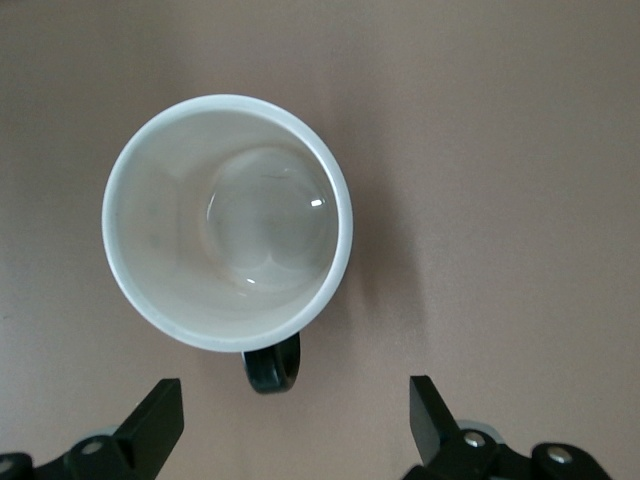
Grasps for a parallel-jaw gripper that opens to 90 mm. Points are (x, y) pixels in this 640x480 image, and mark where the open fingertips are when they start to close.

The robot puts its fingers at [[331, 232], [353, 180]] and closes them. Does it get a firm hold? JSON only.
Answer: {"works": false, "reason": "too_narrow"}

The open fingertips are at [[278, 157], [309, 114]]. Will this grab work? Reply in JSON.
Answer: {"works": true}

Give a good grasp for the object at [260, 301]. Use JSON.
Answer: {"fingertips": [[293, 249], [379, 268]]}

